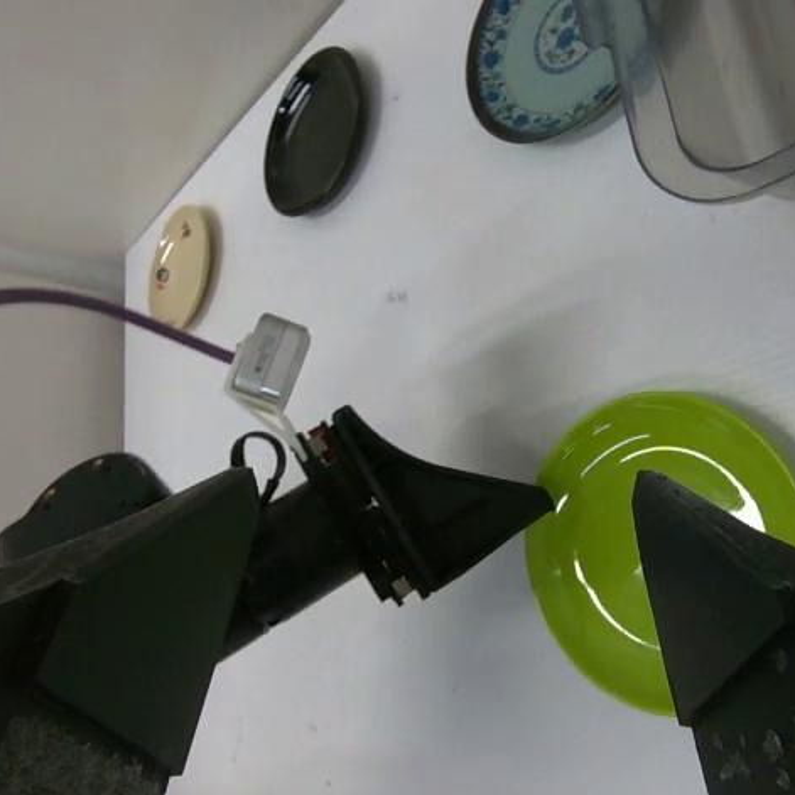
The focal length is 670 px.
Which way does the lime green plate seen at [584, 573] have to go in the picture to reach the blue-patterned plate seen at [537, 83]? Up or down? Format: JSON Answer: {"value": "up"}
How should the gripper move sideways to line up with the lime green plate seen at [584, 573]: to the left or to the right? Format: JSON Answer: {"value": "right"}
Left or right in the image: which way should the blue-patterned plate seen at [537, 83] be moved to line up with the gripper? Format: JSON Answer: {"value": "left"}
